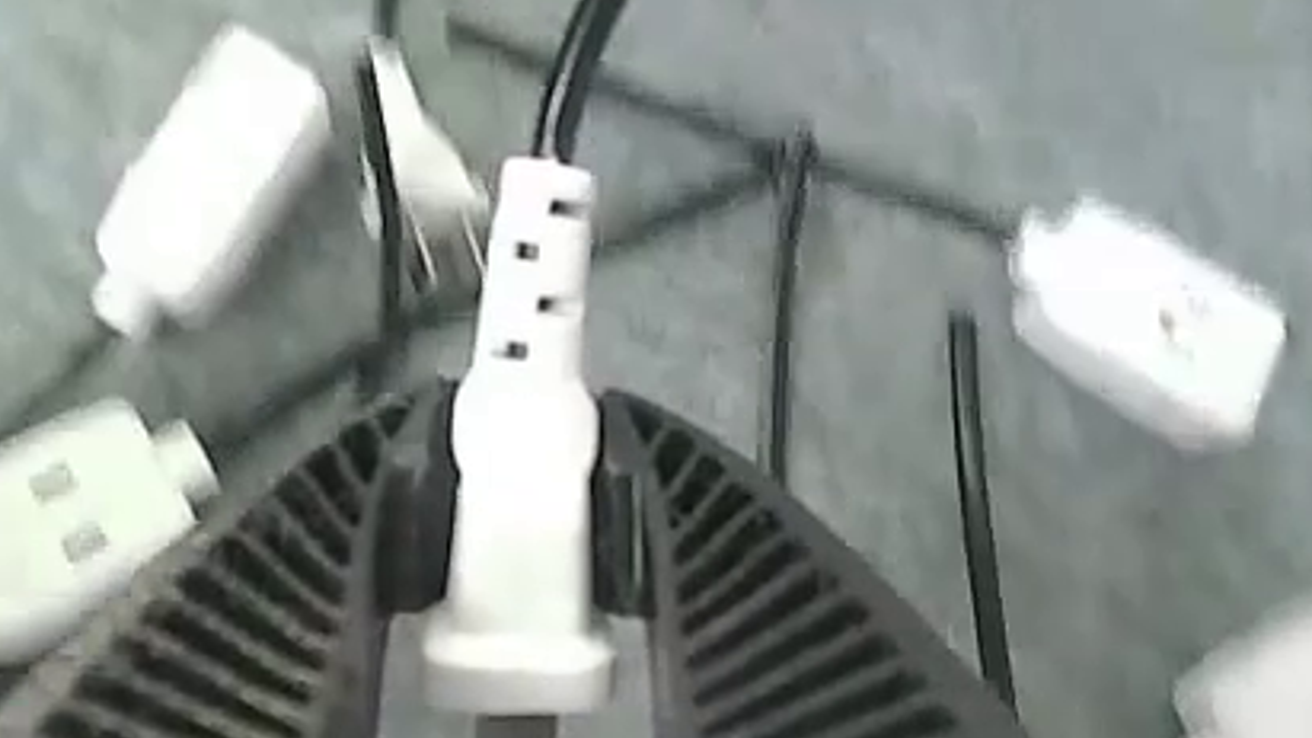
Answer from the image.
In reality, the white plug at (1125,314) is 0.038 m wide.
